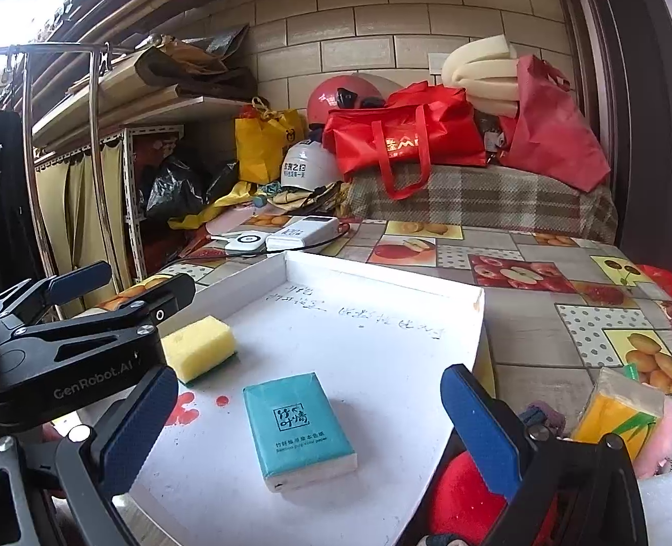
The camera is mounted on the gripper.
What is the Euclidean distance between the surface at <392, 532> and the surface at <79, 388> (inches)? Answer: 6.2 in
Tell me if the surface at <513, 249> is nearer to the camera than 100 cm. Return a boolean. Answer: True
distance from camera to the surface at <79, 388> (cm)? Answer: 7.8 cm
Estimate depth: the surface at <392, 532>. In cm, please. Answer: 11.9 cm
